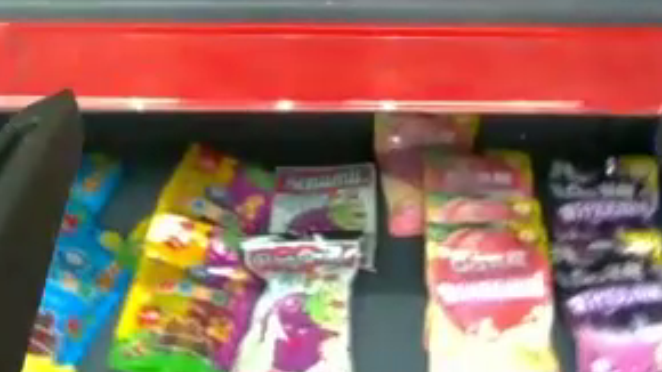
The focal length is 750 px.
camera to the spot at pixel (585, 176) distance pls
A) 7.5 in
B) 15.2 in
C) 62.0 in
D) 30.7 in
Answer: D
Length of the straight line joining the spot at pixel (603, 74) and the spot at pixel (236, 87)?
A) 3.5 in
B) 6.6 in
Answer: B
the camera and the spot at pixel (644, 90) less than 20 in apart?
A) Yes
B) No
Answer: A
what's the real distance the spot at pixel (585, 176) to the spot at pixel (236, 1)
A) 10.3 in
B) 21.6 in
C) 45.1 in
Answer: B
Tell me how far into the scene the spot at pixel (236, 87) sits, measured from the camera.
A) 7.8 in
B) 22.4 in
C) 38.0 in
D) 13.2 in
Answer: D
Please tell me the depth of the spot at pixel (603, 74) as seen from the camera.
A) 46.7 in
B) 25.0 in
C) 13.3 in
D) 7.1 in
Answer: C
Which of the spot at pixel (160, 293) and the spot at pixel (236, 1) is at the front, depth-wise?
A) the spot at pixel (160, 293)
B) the spot at pixel (236, 1)
Answer: B
Distance of the spot at pixel (644, 243) from the lens?
A) 16.7 in
B) 28.9 in
C) 9.7 in
Answer: B
